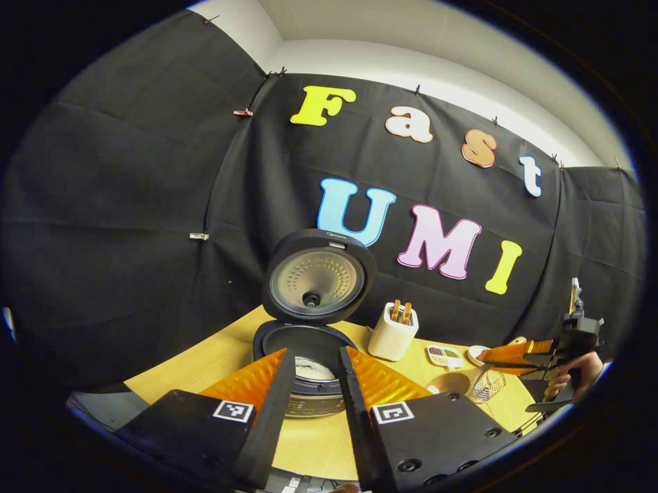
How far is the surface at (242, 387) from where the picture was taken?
83mm

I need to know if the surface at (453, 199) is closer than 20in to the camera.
no

